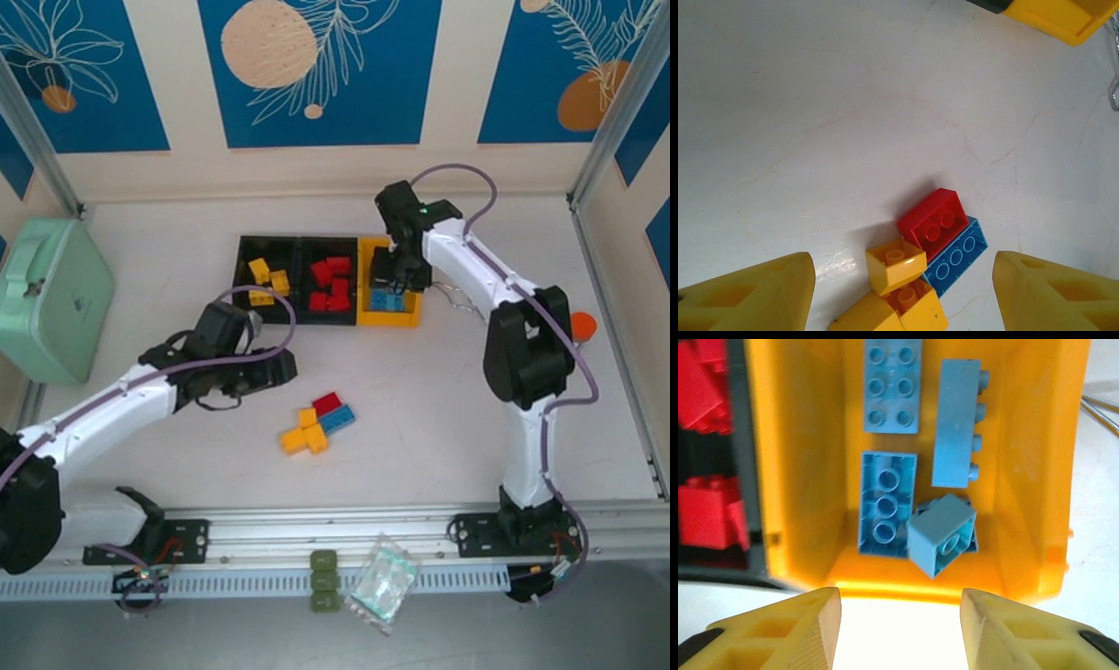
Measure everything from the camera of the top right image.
Side offset from my fingertips to the blue brick near (x=957, y=257)? Measure in centimeters. Answer: right: 4.5 cm
What distance along the pointing axis separates the jaws from the blue brick near (x=957, y=257)? Measure in centimeters. Answer: approximately 9.5 cm
Lateral offset, tool tip to the red brick near (x=934, y=220)? Measure in centimeters. Answer: right: 2.4 cm
How far ahead, along the approach direction, is the red brick near (x=934, y=220) from the gripper fingers? Measure in centimeters. Answer: approximately 9.6 cm
